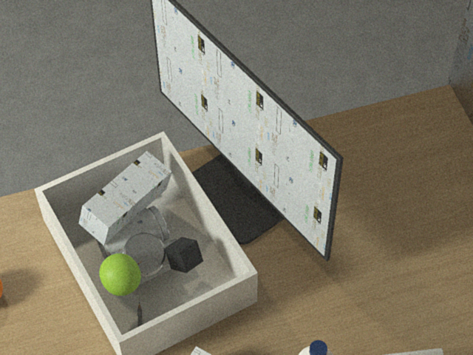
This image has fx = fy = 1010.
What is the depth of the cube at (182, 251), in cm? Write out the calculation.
Real size ≈ 6.9 cm
Opposite edges: (178, 239), (189, 271)
Size in pixels = √((189 − 178)² + (271 − 239)²) = 34 px
Distance = focal length × real size / size in pixels = 1010 × 6.9 / 34 = 205.0 cm
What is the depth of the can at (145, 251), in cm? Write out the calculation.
Real size ≈ 8.5 cm
Opposite edges: (133, 236), (159, 269)
Size in pixels = √((159 − 133)² + (269 − 236)²) = 42 px
Distance = focal length × real size / size in pixels = 1010 × 8.5 / 42 = 204.4 cm
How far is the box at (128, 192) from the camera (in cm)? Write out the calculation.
Real size ≈ 20.7 cm
Opposite edges: (87, 230), (162, 163)
Size in pixels = √((162 − 87)² + (230 − 163)²) = 101 px
Distance = focal length × real size / size in pixels = 1010 × 20.7 / 101 = 207.0 cm
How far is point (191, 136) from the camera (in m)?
3.384
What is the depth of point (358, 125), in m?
2.332
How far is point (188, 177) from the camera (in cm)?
210.6
